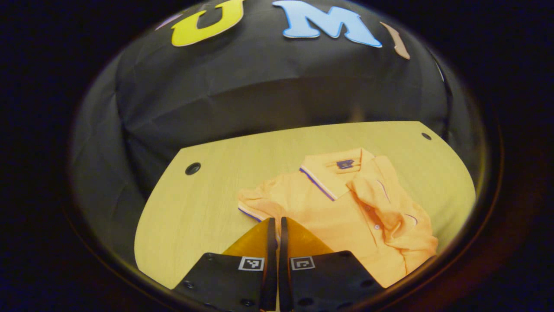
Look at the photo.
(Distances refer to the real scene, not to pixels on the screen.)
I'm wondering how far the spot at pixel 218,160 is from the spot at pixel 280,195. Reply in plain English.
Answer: It comes to 25.1 cm.
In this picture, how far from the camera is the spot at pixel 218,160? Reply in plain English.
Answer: About 38.8 cm from the camera.
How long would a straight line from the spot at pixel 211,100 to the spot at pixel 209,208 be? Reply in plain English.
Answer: Just about 38.7 cm.
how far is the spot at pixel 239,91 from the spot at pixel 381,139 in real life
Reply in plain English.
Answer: Approximately 50.0 cm.
